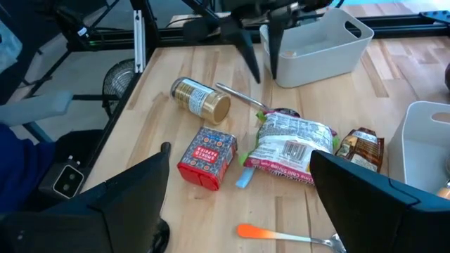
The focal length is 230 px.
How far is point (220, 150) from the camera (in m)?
0.35
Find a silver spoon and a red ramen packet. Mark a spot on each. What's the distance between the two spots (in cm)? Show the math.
Silver spoon: pixel (249, 231), depth ~ 30.7 cm
Red ramen packet: pixel (291, 135), depth ~ 33.0 cm
Offset in the image plane ~ 14.3 cm
Depth offset = 33.0 - 30.7 = 2.3 cm
Distance = sqrt(offset in the image plane**2 + depth offset**2) = sqrt(14.3**2 + 2.3**2) = 14.5 cm
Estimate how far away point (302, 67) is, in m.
0.44
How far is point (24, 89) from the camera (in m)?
2.09
